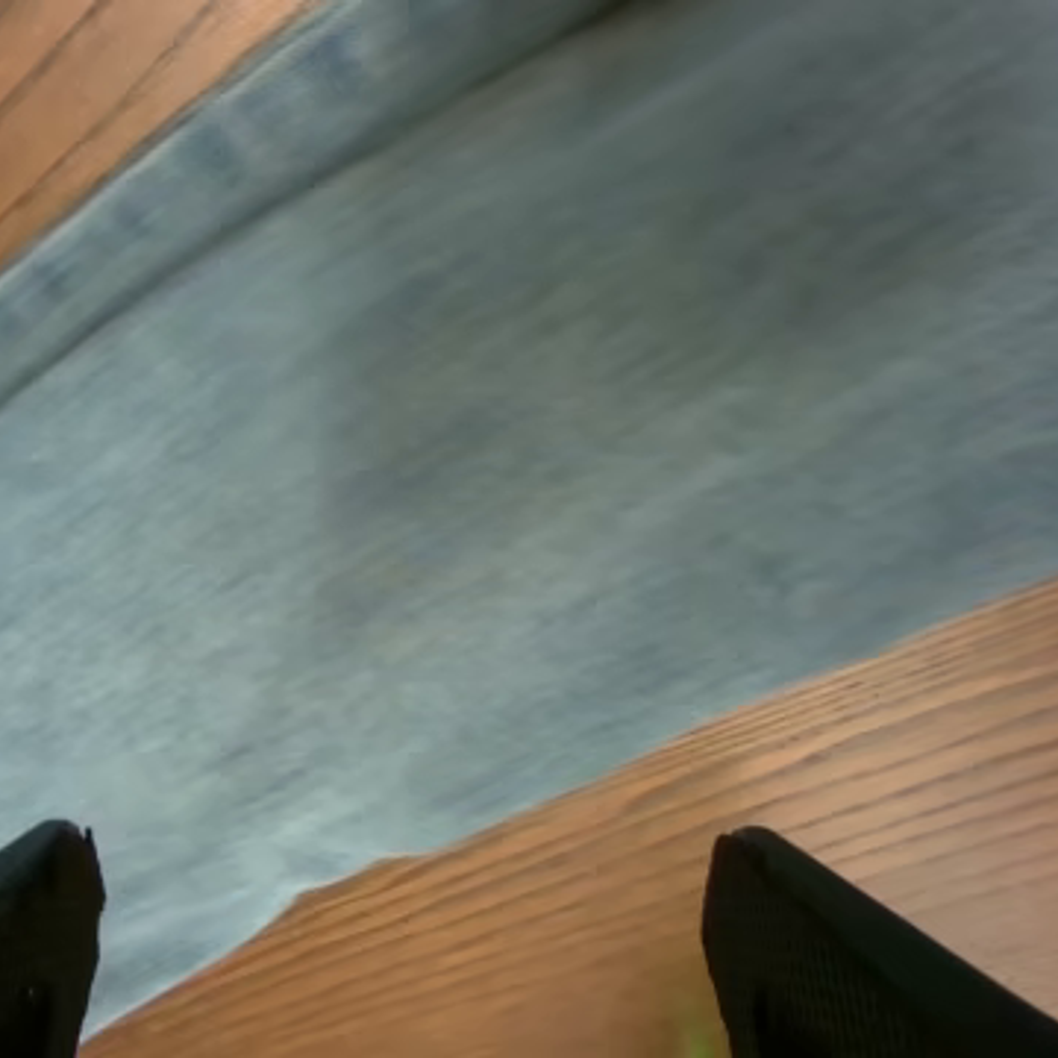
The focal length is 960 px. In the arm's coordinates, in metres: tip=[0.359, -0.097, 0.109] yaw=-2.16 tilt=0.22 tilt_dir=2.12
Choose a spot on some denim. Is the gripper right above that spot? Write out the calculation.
Denim: at (615, 348)
Going straight down, the gripper lands at: (458, 358)
Error right in the picture ≈ 0.031 m
Error up in the picture ≈ 0.005 m
Picture right, in the arm's axes = (cos(yaw), sin(yaw)) = (cos(-2.16), sin(-2.16)) = (-0.556, -0.831)
Picture up, in the arm's axes = (-sin(yaw), cos(yaw)) = (0.831, -0.556)
Move = error right × picture right + error up × picture up = 0.031 × (-0.556, -0.831) + 0.005 × (0.831, -0.556) = (-0.013, -0.029) m
Target = tip + move = (0.359, -0.097) + (-0.013, -0.029) = (0.346, -0.126) m
Length of the move = √((-0.013)² + (-0.029)²) = 0.032 m
Lined up (within 0.02 m)? 0.032 ≥ 0.02, so no
